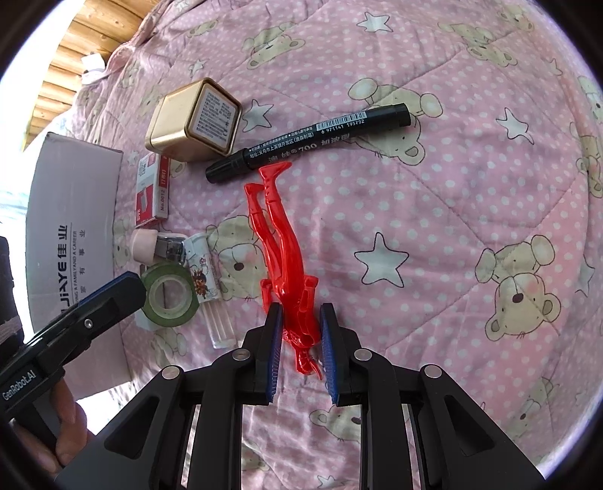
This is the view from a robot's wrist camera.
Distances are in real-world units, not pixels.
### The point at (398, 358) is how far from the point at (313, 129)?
approx 5.4 in

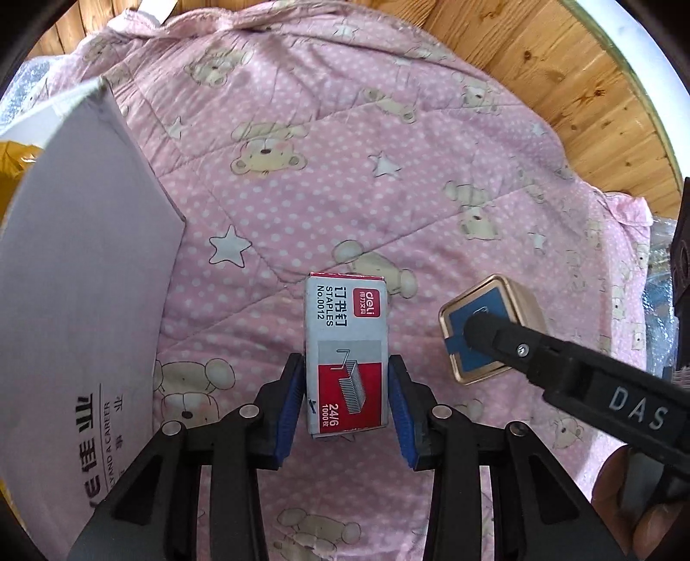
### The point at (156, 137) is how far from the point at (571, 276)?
approx 17.6 in

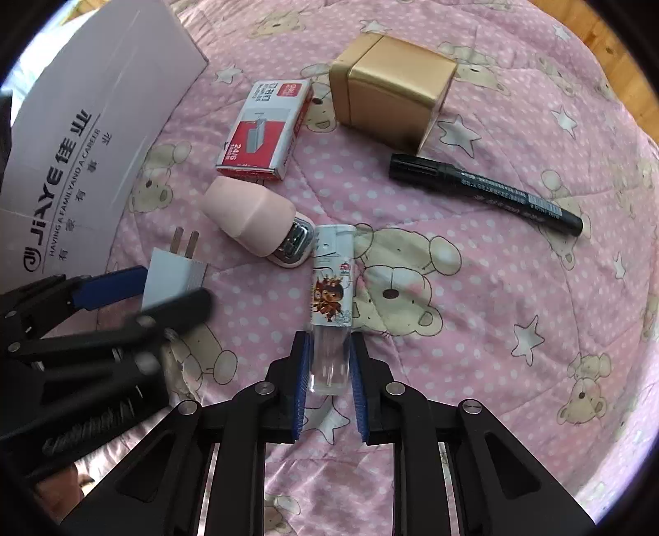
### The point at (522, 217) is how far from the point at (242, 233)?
approx 5.9 in

